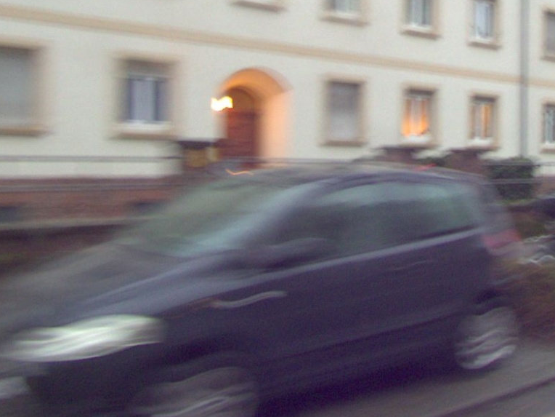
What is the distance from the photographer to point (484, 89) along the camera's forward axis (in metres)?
21.0

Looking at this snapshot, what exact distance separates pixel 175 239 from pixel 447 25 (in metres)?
16.7

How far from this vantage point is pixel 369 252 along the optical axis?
15.2 ft

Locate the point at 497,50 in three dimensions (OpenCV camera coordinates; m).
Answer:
(6.76, -4.64, 21.30)

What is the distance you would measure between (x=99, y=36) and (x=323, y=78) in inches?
218

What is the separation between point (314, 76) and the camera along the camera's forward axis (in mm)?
17563

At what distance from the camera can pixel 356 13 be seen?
60.3 feet

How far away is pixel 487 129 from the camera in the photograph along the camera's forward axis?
22.0 m

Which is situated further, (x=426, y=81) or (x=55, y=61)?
(x=426, y=81)

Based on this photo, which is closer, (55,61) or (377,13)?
(55,61)

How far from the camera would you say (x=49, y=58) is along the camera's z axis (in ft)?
46.4

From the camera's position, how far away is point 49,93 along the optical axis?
14.2 metres

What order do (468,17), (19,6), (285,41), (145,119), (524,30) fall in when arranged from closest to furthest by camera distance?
(19,6) < (145,119) < (285,41) < (468,17) < (524,30)

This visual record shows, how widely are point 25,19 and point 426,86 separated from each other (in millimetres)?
10557

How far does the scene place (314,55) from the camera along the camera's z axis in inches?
690

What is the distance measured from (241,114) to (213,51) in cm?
184

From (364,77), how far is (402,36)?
5.83 ft

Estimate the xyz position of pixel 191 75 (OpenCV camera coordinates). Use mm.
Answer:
(-1816, -2776, 15743)

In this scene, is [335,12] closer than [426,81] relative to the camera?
Yes

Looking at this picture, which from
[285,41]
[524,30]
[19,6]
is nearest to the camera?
[19,6]

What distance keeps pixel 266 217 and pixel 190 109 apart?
38.9ft

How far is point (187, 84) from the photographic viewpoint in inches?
617

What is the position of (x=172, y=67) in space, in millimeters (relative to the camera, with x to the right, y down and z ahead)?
(-2197, -2912, 15607)
